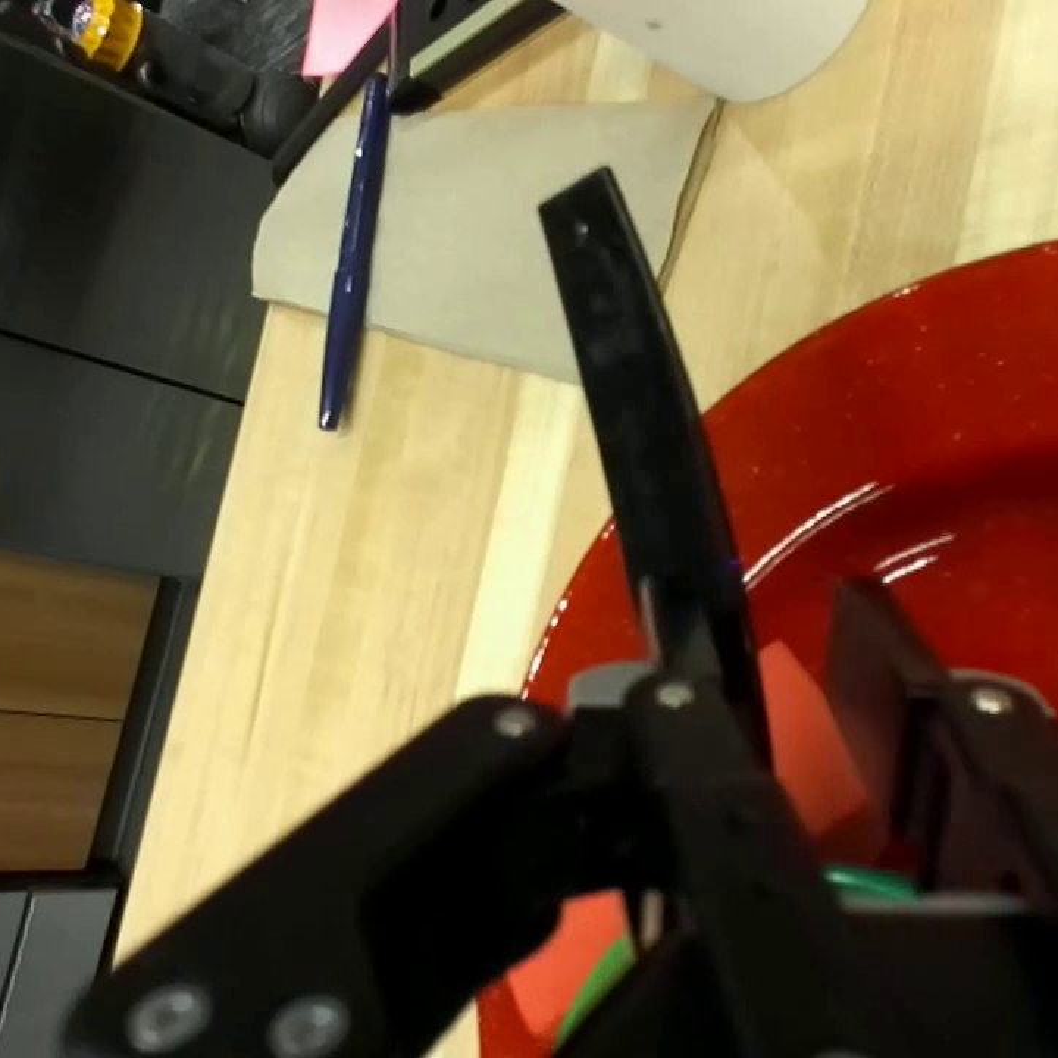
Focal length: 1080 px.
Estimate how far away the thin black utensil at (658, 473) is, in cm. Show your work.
Real size: about 1.6 cm
Edge pixels: (609, 485), (712, 460)
Size in the image = sqrt((712 - 609)^2 + (485 - 460)^2) = 106 px
Distance = focal length * real size / size in the image = 1080 * 1.6 / 106 = 16.3 cm
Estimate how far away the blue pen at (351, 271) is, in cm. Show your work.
Real size: about 14.1 cm
Edge pixels: (332, 429), (377, 73)
Size in the image = sqrt((377 - 332)^2 + (429 - 73)^2) = 359 px
Distance = focal length * real size / size in the image = 1080 * 14.1 / 359 = 42.4 cm
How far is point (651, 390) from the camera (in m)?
0.163
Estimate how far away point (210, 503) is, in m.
2.421
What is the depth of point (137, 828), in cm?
247.7
